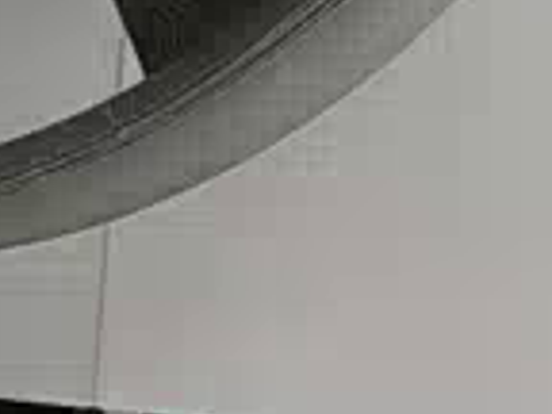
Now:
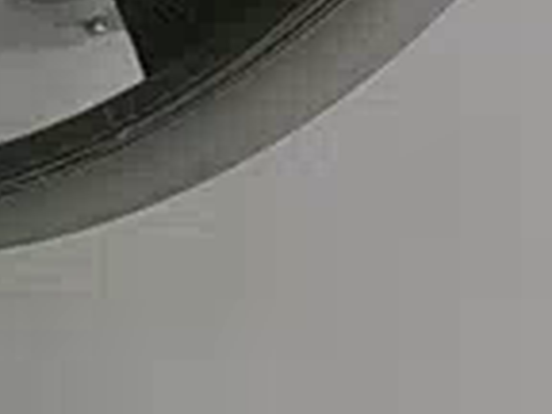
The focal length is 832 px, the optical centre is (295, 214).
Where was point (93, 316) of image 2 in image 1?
[537, 139]
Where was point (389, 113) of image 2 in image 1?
out of view
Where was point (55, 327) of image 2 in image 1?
[502, 149]
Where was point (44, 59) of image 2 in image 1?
out of view
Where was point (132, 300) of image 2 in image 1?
out of view
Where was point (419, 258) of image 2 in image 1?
out of view
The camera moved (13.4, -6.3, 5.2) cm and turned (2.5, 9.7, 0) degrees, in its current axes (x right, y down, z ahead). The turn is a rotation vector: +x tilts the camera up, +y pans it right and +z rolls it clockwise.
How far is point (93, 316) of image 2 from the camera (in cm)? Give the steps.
Match in image 1: (537, 139)
Lens distortion: small
Without the rotation = (537, 139) rotated by (-2.5, -9.7, 0) degrees = (390, 177)
Parallax in x = 390 - 93 = 297 px
Pixels from centre = 390 - 295 = 95 px
Depth = (focal length * move right - pixels from centre * move ahead) / parallax = (832 * 13.4 - 95 * 5.2) / 297 = (11148.8 - 494) / 297 = 10654.8 / 297 = 35.9 cm
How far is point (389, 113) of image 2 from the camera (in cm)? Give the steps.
Match in image 1: out of view, so can't triangulate
Estimated depth ~ 36.9 cm
